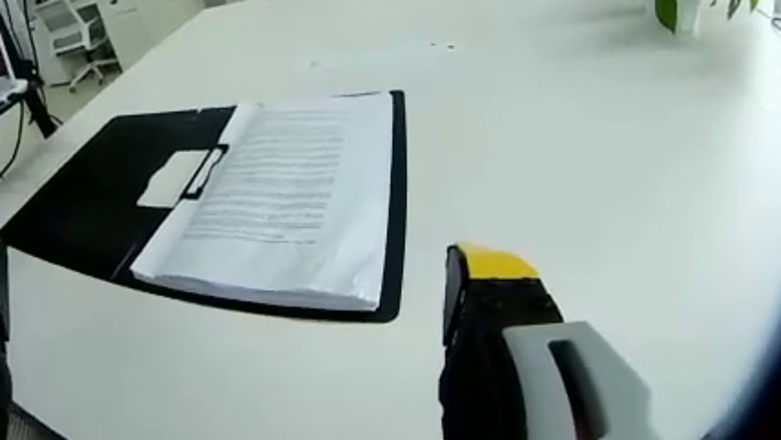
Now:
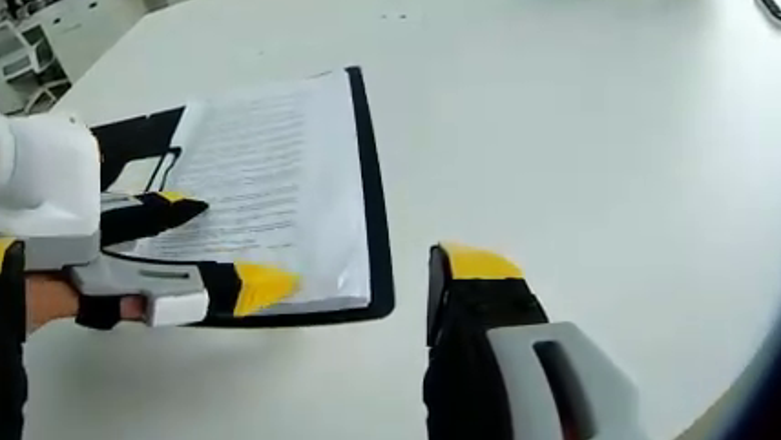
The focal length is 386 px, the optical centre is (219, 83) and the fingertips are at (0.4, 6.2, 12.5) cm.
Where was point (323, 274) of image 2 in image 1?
[341, 275]
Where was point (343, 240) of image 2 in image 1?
[364, 247]
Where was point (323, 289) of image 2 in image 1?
[339, 288]
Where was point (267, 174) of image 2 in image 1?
[303, 179]
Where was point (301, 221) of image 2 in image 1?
[328, 225]
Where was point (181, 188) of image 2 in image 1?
[223, 182]
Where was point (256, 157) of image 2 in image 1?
[295, 162]
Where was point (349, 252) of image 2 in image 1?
[367, 259]
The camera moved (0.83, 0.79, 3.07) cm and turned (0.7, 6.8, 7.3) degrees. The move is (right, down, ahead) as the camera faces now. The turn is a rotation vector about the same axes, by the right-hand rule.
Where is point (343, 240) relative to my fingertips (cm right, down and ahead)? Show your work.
Same point in image 1: (364, 247)
Lens distortion: too large to triangulate
Depth by eye ≈ 23.8 cm
Right of the camera ≈ 8.5 cm
Down from the camera ≈ 10.7 cm
Offset = (right, down, depth) − fingertips = (8.5, 10.7, 23.8) − (0.4, 6.2, 12.5) = (8.1, 4.5, 11.3) cm
Would closing now pinch that exact spot? no
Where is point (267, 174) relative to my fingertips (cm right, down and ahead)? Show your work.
Same point in image 1: (303, 179)
Lens distortion: small
Without the rotation = (303, 179) rotated by (-0.7, -6.8, -7.3) degrees = (268, 174)
Parallax in x = 268 − 267 = 1 px, too small to triangulate
Depth by eye ≈ 33.6 cm
Right of the camera ≈ 4.3 cm
Down from the camera ≈ 8.1 cm
Offset = (right, down, depth) − fingertips = (4.3, 8.1, 33.6) − (0.4, 6.2, 12.5) = (3.9, 1.9, 21.1) cm
Would closing now pinch that exact spot? no
